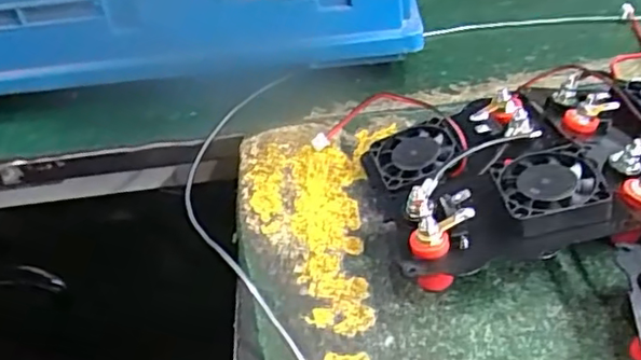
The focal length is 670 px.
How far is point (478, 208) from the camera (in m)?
0.294
